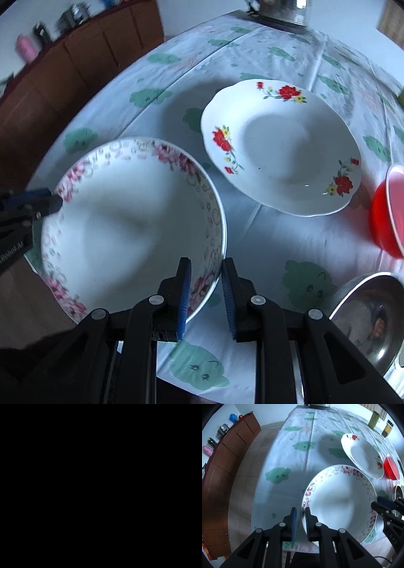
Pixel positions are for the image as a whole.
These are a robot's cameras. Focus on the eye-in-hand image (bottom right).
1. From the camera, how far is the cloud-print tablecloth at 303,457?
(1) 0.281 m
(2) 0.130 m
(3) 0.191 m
(3) 0.191 m
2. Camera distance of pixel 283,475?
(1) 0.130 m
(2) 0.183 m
(2) 0.183 m
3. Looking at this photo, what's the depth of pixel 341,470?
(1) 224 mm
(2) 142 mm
(2) 142 mm
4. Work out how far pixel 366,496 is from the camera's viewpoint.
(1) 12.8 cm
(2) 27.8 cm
(1) 12.8 cm
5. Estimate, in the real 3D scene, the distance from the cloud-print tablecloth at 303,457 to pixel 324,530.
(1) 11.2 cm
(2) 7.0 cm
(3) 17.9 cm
(3) 17.9 cm
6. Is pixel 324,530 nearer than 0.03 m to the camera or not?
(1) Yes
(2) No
(2) No
